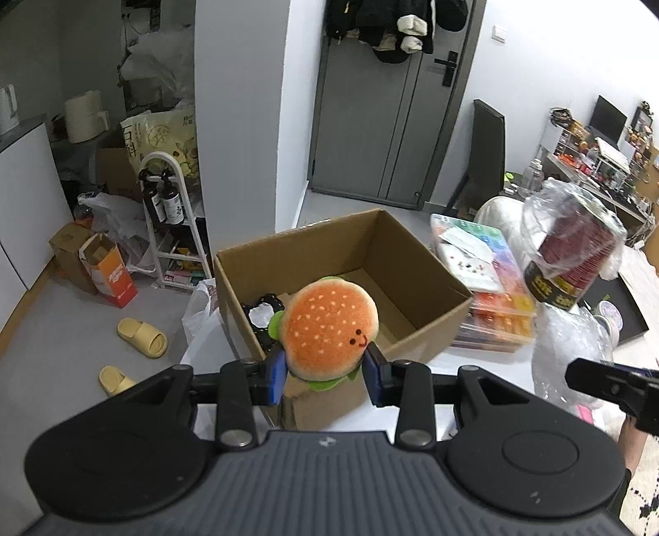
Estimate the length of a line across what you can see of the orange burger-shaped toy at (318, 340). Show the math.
Actual size ≈ 5.6 cm
Edges: (297, 376), (354, 283)
Size in pixels = √((354 − 297)² + (376 − 283)²) = 109 px
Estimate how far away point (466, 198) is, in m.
1.691
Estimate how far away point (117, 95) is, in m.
1.271
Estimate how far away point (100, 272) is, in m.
0.938
